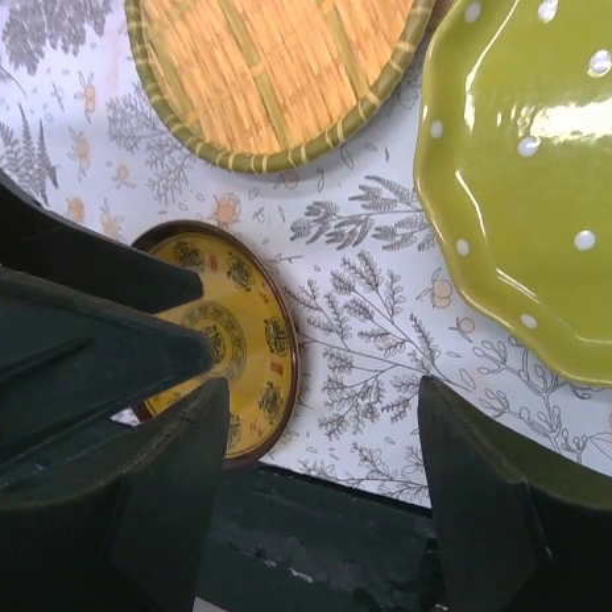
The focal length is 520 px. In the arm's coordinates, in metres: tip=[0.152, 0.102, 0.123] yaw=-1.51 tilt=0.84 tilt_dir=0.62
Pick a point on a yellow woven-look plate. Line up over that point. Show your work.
Yellow woven-look plate: pixel (261, 85)
Going straight down, the gripper lands at: (447, 323)
Error right in the image ≈ -0.095 m
Error up in the image ≈ 0.115 m
Image right, in the arm's axes = (cos(yaw), sin(yaw)) = (cos(-1.51), sin(-1.51)) = (0.061, -0.998)
Image up, in the arm's axes = (-sin(yaw), cos(yaw)) = (0.998, 0.061)
Move = error right × image right + error up × image up = -0.095 × (0.061, -0.998) + 0.115 × (0.998, 0.061) = (0.109, 0.102) m
New position = tip + move = (0.152, 0.102) + (0.109, 0.102) = (0.261, 0.204) m
Distance to move = √(0.109² + 0.102²) = 0.149 m
Lined up before moving (within 0.02 m)? 0.149 ≥ 0.02, so no
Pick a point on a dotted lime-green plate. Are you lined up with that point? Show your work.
Dotted lime-green plate: pixel (583, 154)
Going straight down, the gripper lands at: (447, 323)
Error right in the image ≈ 0.054 m
Error up in the image ≈ 0.073 m
Image right, in the arm's axes = (cos(yaw), sin(yaw)) = (cos(-1.51), sin(-1.51)) = (0.061, -0.998)
Image up, in the arm's axes = (-sin(yaw), cos(yaw)) = (0.998, 0.061)
Move = error right × image right + error up × image up = 0.054 × (0.061, -0.998) + 0.073 × (0.998, 0.061) = (0.076, -0.049) m
New position = tip + move = (0.152, 0.102) + (0.076, -0.049) = (0.228, 0.053) m
Distance to move = √(0.076² + (-0.049)²) = 0.090 m
Lined up (within 0.02 m)? 0.090 ≥ 0.02, so no
